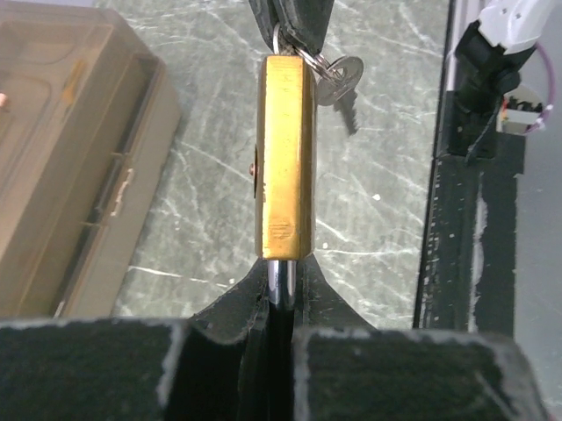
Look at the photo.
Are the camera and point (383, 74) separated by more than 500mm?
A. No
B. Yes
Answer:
B. Yes
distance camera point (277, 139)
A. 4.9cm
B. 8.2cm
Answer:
B. 8.2cm
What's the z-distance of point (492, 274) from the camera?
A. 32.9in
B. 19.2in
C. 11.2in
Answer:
B. 19.2in
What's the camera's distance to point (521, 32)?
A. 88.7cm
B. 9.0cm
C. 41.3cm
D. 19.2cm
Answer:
C. 41.3cm
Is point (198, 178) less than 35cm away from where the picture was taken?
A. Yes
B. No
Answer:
B. No
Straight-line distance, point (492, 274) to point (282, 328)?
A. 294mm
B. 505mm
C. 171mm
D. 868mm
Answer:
B. 505mm
